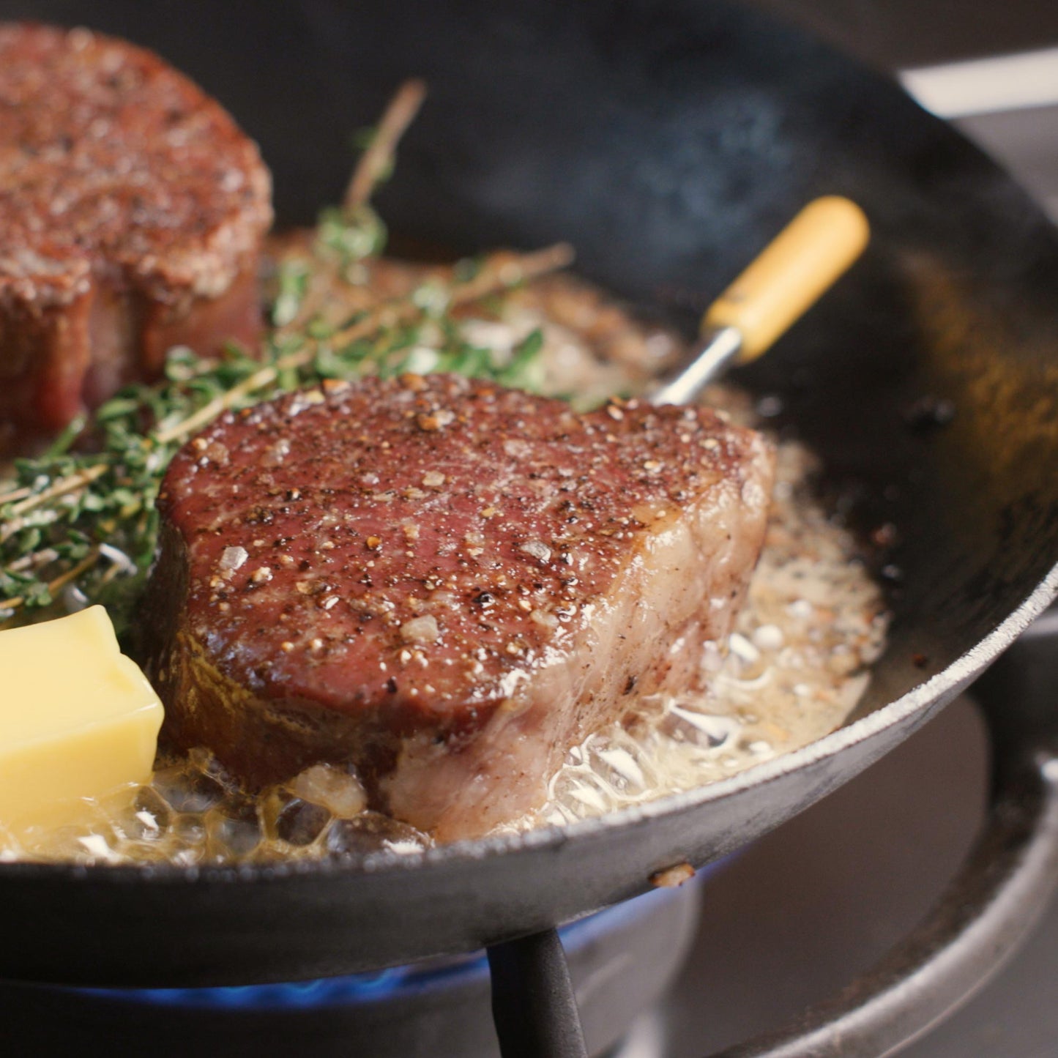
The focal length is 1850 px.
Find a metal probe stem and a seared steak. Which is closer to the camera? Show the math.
Metal probe stem: at (701, 368), depth ≈ 30.5 cm
Seared steak: at (444, 582), depth ≈ 24.3 cm
Comparison: 24.3 < 30.5
Closer: seared steak
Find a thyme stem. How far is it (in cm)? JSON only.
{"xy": [379, 318], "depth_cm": 33.5}
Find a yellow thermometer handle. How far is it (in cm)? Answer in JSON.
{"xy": [791, 273], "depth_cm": 31.3}
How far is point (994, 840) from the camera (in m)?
0.28
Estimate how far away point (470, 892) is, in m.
0.21
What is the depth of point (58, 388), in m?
0.30
